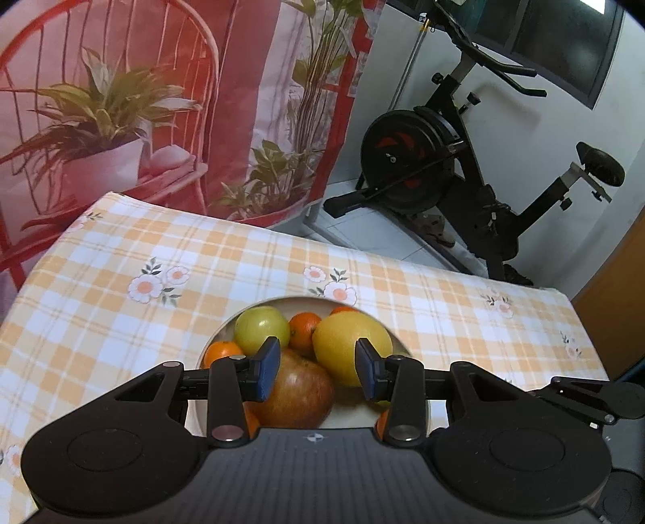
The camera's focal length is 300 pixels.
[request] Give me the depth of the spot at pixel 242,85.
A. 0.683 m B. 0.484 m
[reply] B.
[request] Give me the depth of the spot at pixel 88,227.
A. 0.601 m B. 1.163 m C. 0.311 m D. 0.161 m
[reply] C.
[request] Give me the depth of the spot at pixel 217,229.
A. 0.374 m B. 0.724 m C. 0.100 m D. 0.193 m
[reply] A.
